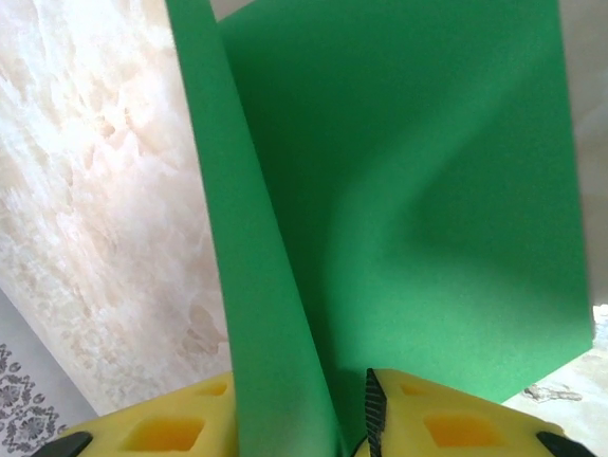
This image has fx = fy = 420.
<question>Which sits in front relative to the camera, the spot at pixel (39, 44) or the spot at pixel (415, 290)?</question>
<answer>The spot at pixel (415, 290) is nearer the lens.</answer>
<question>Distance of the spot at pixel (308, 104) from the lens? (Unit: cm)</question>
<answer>I'd estimate 10.8 cm.</answer>
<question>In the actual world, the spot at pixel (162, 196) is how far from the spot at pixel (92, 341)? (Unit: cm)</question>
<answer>Looks like 28.9 cm.</answer>
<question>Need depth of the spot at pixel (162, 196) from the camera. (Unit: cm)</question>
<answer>Close to 18.1 cm.</answer>
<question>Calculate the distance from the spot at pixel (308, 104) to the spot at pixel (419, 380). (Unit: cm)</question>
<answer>Estimated: 7.1 cm.</answer>
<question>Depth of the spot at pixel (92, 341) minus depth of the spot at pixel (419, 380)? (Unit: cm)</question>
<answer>The gap is 31.8 cm.</answer>
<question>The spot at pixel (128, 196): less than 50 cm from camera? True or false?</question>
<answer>True.</answer>
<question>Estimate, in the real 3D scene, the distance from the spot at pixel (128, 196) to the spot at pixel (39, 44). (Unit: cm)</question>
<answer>Best guess: 7.6 cm.</answer>
